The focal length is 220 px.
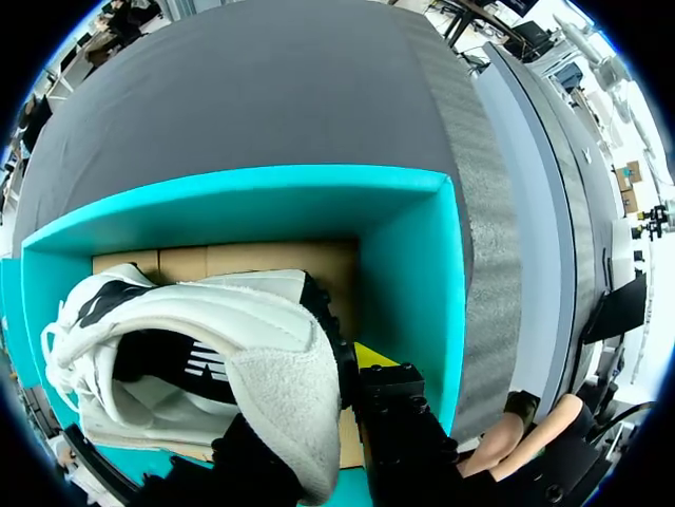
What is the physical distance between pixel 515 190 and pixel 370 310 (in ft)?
1.00

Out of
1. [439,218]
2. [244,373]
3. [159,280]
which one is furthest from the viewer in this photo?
[159,280]

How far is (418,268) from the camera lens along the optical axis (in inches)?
3.98

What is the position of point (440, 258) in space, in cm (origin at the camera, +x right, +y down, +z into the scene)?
(4.2, 0.0, 8.3)

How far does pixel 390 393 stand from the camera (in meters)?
0.07

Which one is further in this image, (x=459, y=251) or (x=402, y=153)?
(x=402, y=153)

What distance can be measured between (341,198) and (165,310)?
0.275 feet

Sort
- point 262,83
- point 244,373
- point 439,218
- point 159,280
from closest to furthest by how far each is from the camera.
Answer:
point 244,373
point 439,218
point 159,280
point 262,83

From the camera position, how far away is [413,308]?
0.11m

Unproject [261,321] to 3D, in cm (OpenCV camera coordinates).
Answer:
(-2.7, 2.2, 7.4)

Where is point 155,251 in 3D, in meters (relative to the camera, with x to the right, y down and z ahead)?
(-0.190, -0.007, 0.179)

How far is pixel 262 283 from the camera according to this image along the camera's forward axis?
0.384ft

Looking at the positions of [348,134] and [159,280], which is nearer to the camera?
[159,280]

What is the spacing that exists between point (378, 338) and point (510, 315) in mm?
238

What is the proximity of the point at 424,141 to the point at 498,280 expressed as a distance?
20.5 centimetres

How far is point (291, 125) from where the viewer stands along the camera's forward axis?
21.3 cm

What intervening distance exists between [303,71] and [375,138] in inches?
5.83

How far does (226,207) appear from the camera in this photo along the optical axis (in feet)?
0.28

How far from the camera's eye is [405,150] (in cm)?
22.8

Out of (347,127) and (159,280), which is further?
(347,127)

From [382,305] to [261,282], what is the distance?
0.08 meters

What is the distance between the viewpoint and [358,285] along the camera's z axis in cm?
20.6

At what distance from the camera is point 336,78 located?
0.23 m
